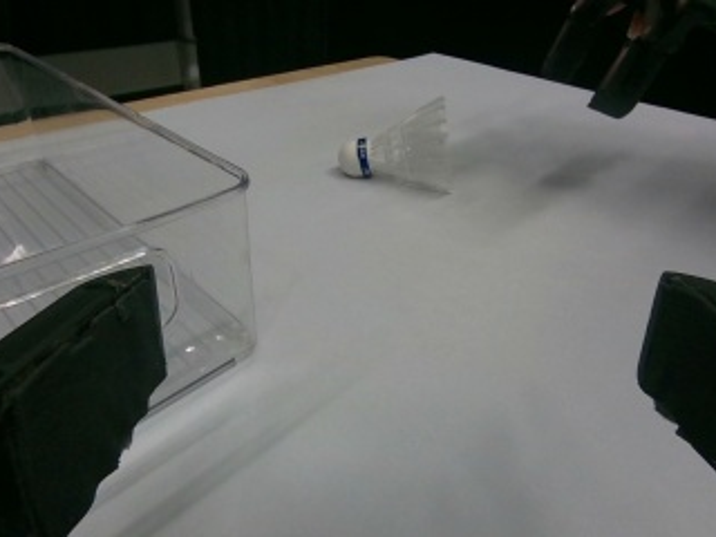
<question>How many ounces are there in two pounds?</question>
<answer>There are 32 ounces in two pounds.</answer>
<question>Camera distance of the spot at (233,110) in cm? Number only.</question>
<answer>44.5</answer>
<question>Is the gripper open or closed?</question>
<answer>The gripper is open, with its two fingers far apart.</answer>
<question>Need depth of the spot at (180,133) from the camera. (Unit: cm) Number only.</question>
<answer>40.0</answer>
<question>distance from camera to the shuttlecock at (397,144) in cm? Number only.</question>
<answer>34.9</answer>
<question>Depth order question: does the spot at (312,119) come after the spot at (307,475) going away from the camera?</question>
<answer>yes</answer>
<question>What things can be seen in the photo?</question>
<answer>A shuttlecock, a clear plastic bin, a white tabletop, dark gripper fingers and part of another gripper-like device.</answer>
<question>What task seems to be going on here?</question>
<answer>It looks like a robot may be about to pick something up from the table, perhaps to put it in the container.</answer>
